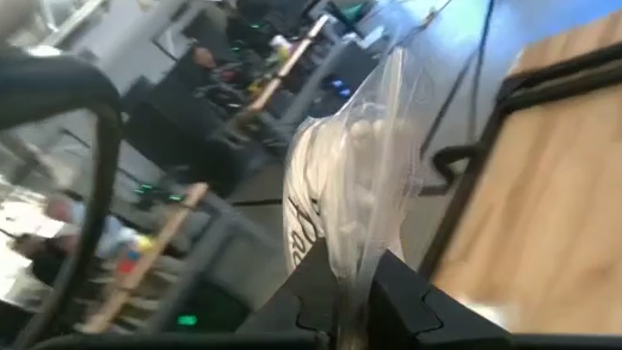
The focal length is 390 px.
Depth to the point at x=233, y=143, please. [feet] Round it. 14
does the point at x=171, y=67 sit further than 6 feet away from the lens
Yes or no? yes
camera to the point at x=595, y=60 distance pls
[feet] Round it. 2
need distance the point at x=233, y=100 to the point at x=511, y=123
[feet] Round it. 12
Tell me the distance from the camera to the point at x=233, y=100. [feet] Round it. 13
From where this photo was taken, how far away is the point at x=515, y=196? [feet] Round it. 2
